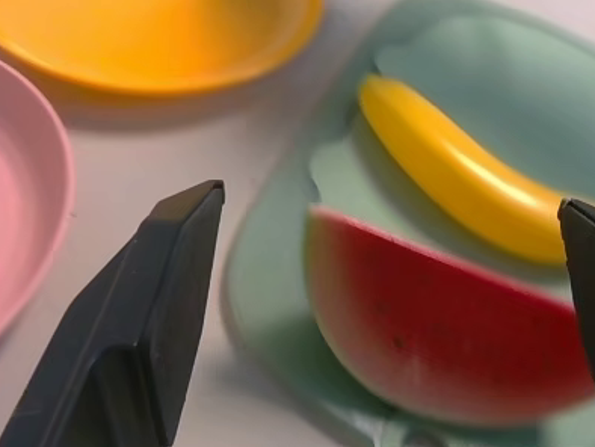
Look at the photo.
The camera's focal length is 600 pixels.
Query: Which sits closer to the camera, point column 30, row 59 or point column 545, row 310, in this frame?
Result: Point column 545, row 310 is closer to the camera.
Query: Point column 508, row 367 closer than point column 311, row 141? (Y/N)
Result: Y
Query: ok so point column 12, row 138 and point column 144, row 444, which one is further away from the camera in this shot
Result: Point column 12, row 138.
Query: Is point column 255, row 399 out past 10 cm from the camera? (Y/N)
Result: Y
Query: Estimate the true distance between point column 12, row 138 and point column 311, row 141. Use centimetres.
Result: Around 14.2 cm, point to point.
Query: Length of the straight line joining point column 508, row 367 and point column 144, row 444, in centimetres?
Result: Just about 14.7 cm.
